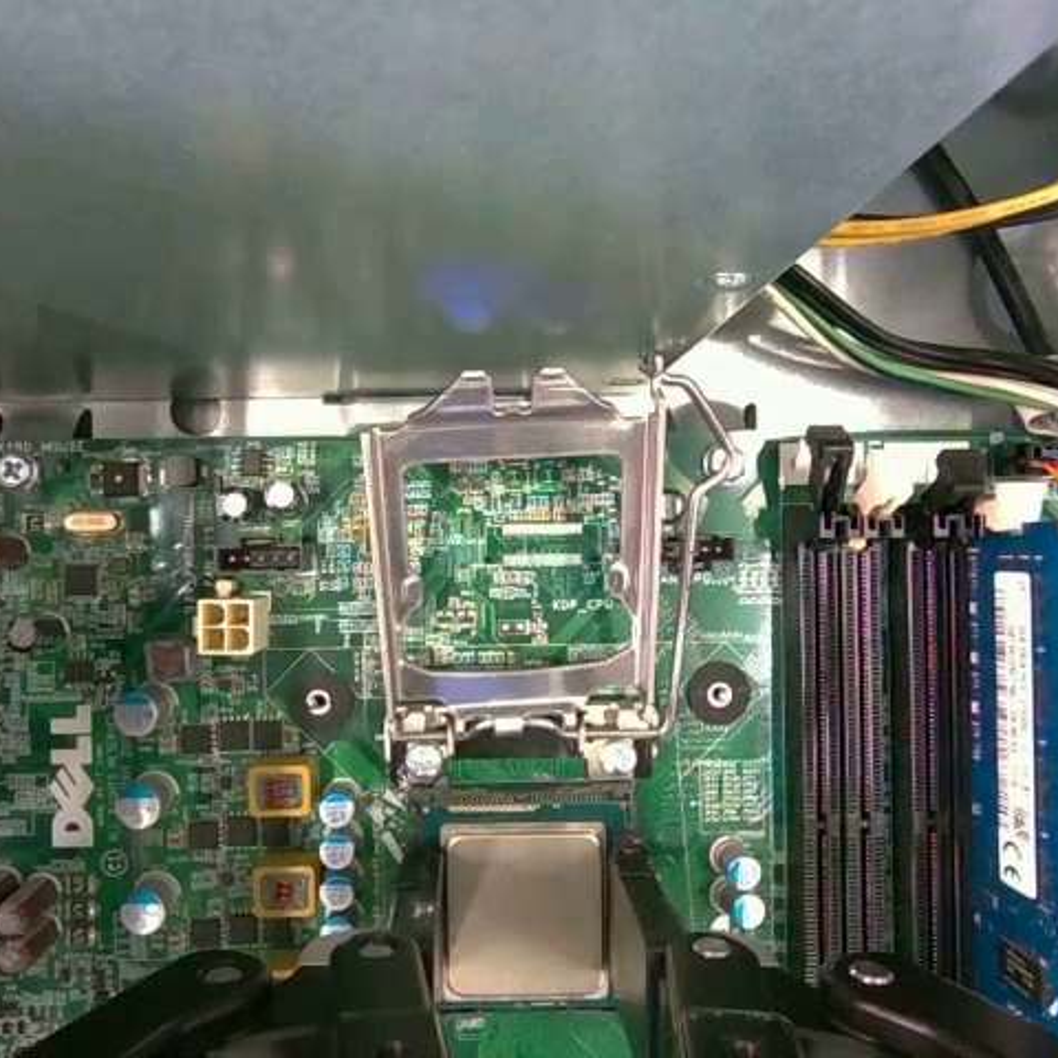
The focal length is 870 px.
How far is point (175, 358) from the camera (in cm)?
13.4
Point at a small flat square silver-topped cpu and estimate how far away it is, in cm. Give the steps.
Location: (523, 909)
Edges: (524, 827), (524, 999)
Apparent span = 999 - 827 = 172 px
True span: about 3.1 cm
Distance from the camera = focal length * true span / apparent span = 870 * 3.1 / 172 = 15.7 cm
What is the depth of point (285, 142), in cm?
6.2
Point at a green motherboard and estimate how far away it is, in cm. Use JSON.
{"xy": [106, 660], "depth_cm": 16.3}
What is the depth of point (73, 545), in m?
0.16
